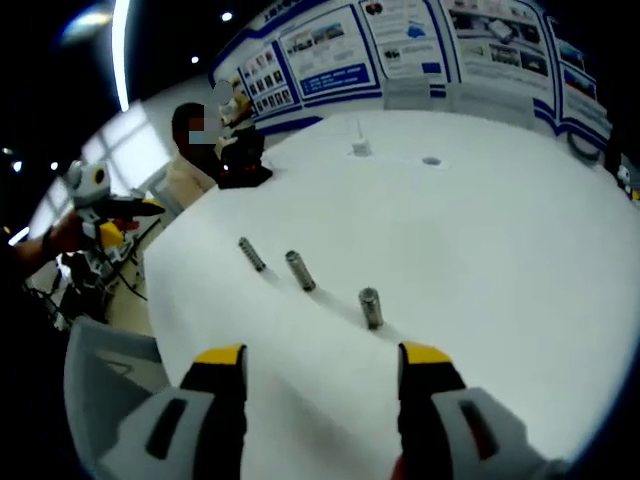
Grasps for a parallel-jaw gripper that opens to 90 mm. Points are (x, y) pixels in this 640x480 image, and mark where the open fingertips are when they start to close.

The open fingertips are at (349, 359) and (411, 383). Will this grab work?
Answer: No

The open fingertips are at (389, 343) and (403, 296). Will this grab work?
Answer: No

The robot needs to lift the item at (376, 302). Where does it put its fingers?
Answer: [[354, 306], [390, 318]]

